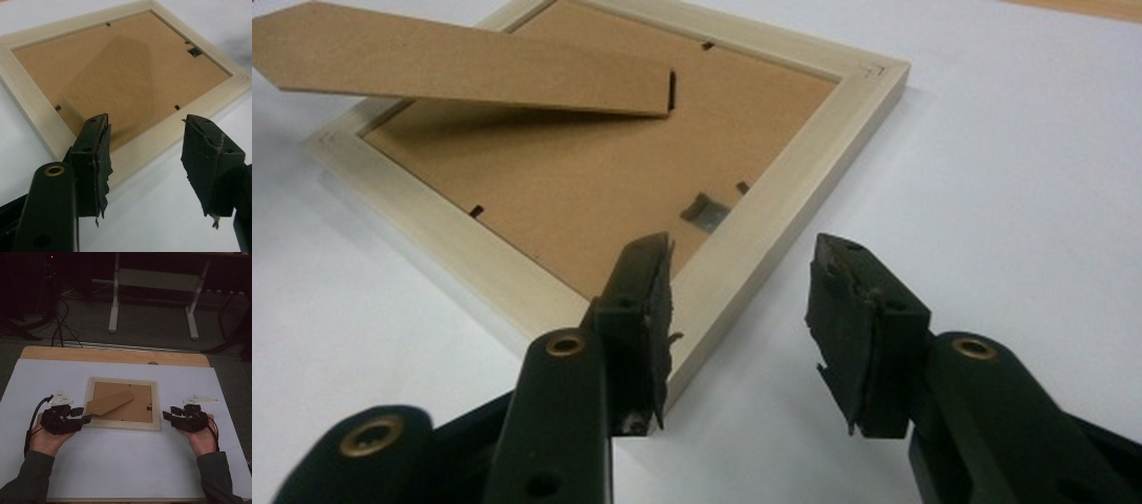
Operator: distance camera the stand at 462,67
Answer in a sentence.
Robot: Looking through the camera, the stand at 462,67 is about 8.1 inches away.
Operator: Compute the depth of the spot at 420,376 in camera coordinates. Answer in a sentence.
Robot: The spot at 420,376 sits 7.0 inches from the camera.
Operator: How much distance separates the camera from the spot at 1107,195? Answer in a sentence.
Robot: The scene depth at the spot at 1107,195 is 7.2 inches.
